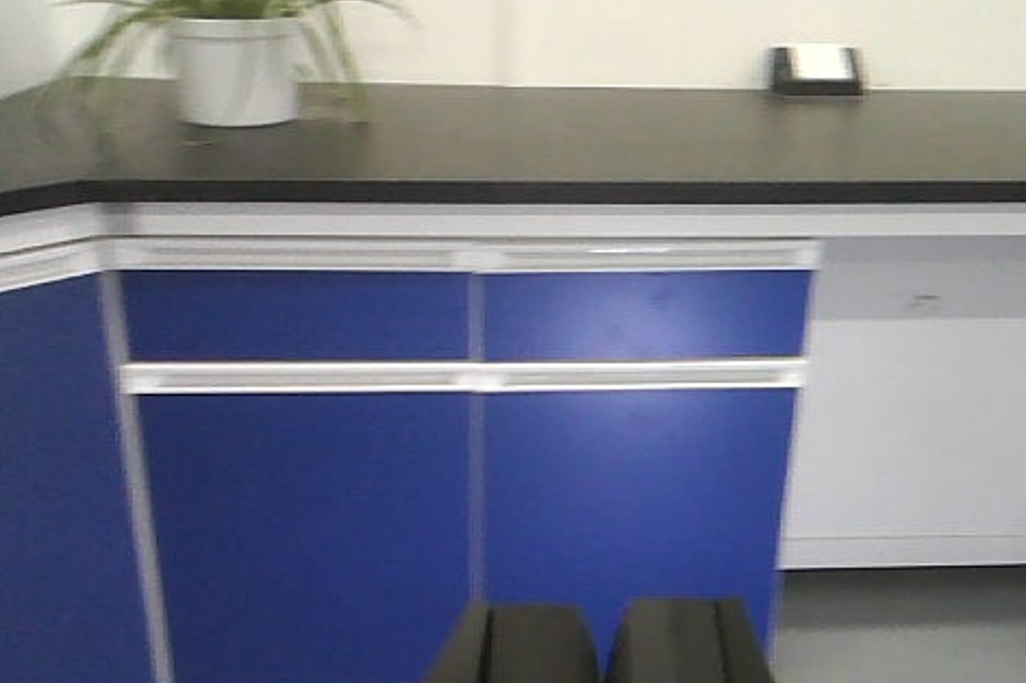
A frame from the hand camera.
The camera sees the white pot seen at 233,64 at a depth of 1.3 metres.
